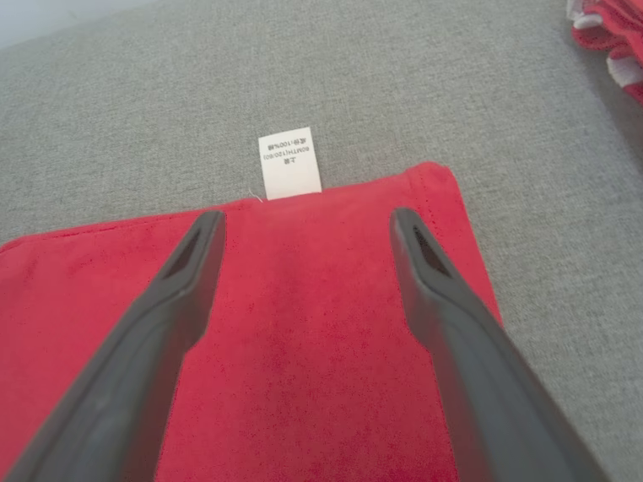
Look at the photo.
The white care label — depth? Answer in a sentence. The camera is 0.215 metres from the white care label.
I'm about to grab the white care label. How wide is it? Tell me briefly. Around 0.027 metres across.
